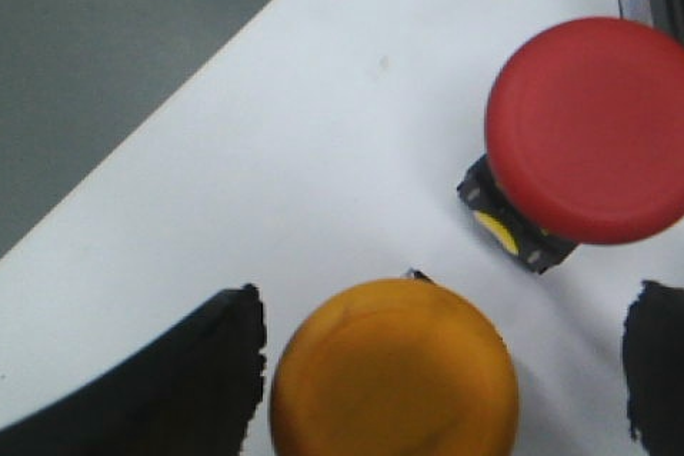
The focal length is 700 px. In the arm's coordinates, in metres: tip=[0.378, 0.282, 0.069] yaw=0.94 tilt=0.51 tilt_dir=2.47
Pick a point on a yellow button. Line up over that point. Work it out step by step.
Yellow button: pixel (396, 390)
Spot straight below the gripper: (444, 375)
Error right in the image ≈ -0.007 m
Error up in the image ≈ 0.000 m
Image right, in the arm's axes = (cos(yaw), sin(yaw)) = (cos(0.94), sin(0.94)) = (0.590, 0.808)
Image up, in the arm's axes = (-sin(yaw), cos(yaw)) = (-0.808, 0.590)
Move = error right * image right + error up * image up = -0.007 * (0.590, 0.808) + 0.000 * (-0.808, 0.590) = (-0.004, -0.006) m
Goal = tip + move = (0.378, 0.282) + (-0.004, -0.006) = (0.374, 0.276) m
Distance to move = sqrt((-0.004)^2 + (-0.006)^2) = 0.007 m
Lined up to begin with (within 0.02 m)? 0.007 < 0.02, so yes
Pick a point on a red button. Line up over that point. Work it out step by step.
Red button: pixel (606, 132)
Spot straight below the gripper: (444, 375)
Error right in the image ≈ 0.024 m
Error up in the image ≈ 0.040 m
Image right, in the arm's axes = (cos(yaw), sin(yaw)) = (cos(0.94), sin(0.94)) = (0.590, 0.808)
Image up, in the arm's axes = (-sin(yaw), cos(yaw)) = (-0.808, 0.590)
Move = error right * image right + error up * image up = 0.024 * (0.590, 0.808) + 0.040 * (-0.808, 0.590) = (-0.018, 0.043) m
Goal = tip + move = (0.378, 0.282) + (-0.018, 0.043) = (0.360, 0.325) m
Distance to move = sqrt((-0.018)^2 + 0.043^2) = 0.047 m
Lined up to begin with (within 0.02 m)? 0.047 >= 0.02, so no
